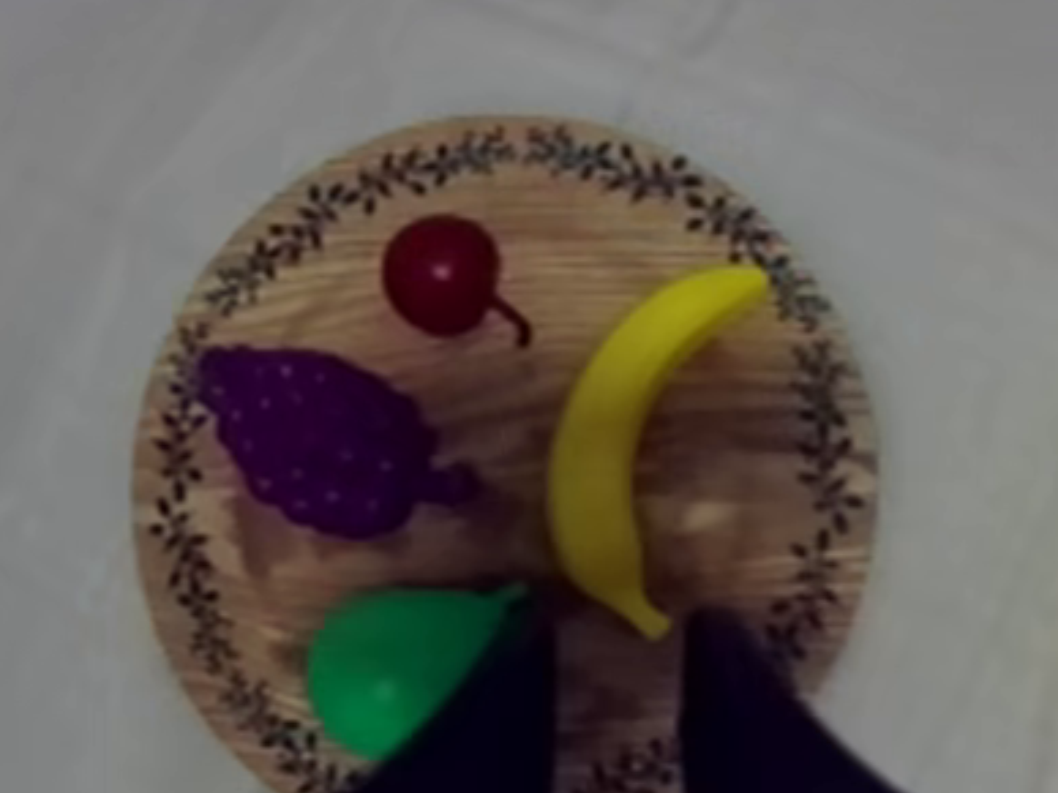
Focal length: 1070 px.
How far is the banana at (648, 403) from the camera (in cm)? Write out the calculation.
Actual size ≈ 12.5 cm
Edges: (591, 595), (688, 274)
Size in the image = √((688 - 591)² + (595 - 274)²) = 335 px
Distance from the camera = focal length × actual size / size in the image = 1070 × 12.5 / 335 = 39.9 cm
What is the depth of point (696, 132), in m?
0.443
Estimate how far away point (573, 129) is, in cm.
43.0
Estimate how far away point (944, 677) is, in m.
0.410
